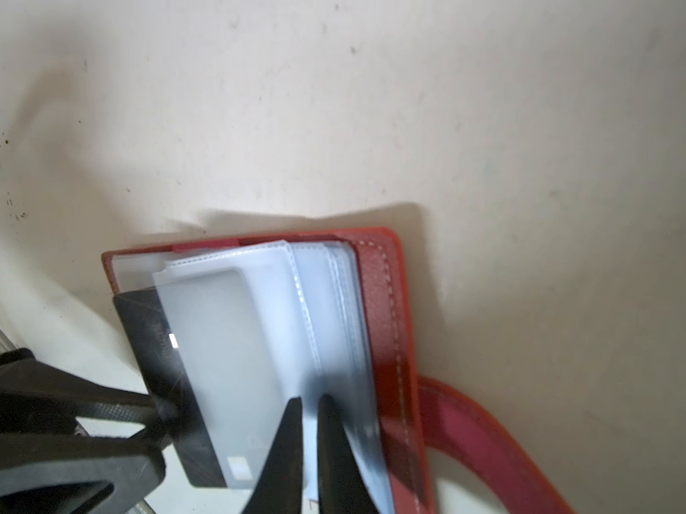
If x were measured rightward from the left edge, which of the black credit card at pixel (155, 329) and the image centre would have the higher x, the object or the centre?
Answer: the centre
If the gripper pulled the black credit card at pixel (155, 329) sideways toward itself, which way would the black credit card at pixel (155, 329) slide, right or left, from the camera's view?
Answer: right
